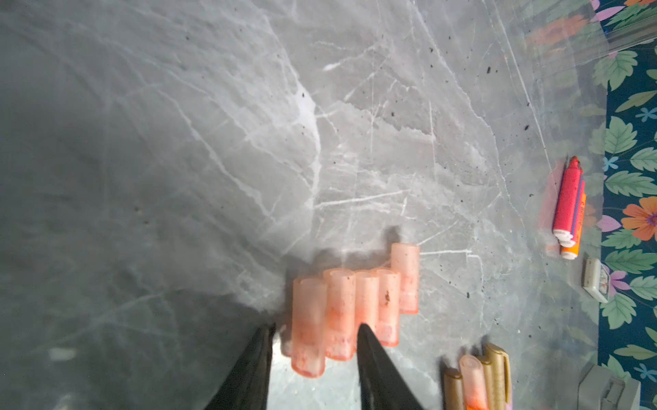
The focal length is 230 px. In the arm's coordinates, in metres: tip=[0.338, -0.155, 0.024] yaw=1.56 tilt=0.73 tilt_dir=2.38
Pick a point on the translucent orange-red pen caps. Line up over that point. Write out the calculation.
Translucent orange-red pen caps: pixel (355, 302)
Where the gripper would land: (314, 333)
Gap right in the image ≈ 0.022 m
Gap up in the image ≈ 0.008 m
Image right, in the arm's axes = (cos(yaw), sin(yaw)) = (cos(1.56), sin(1.56)) = (0.011, 1.000)
Image up, in the arm's axes = (-sin(yaw), cos(yaw)) = (-1.000, 0.011)
Move = gap right × image right + gap up × image up = 0.022 × (0.011, 1.000) + 0.008 × (-1.000, 0.011) = (-0.008, 0.022) m
Target = tip + move = (0.338, -0.155) + (-0.008, 0.022) = (0.330, -0.133) m
Distance to move = √((-0.008)² + 0.022²) = 0.023 m
Lined up to begin with (within 0.02 m)? 0.023 ≥ 0.02, so no
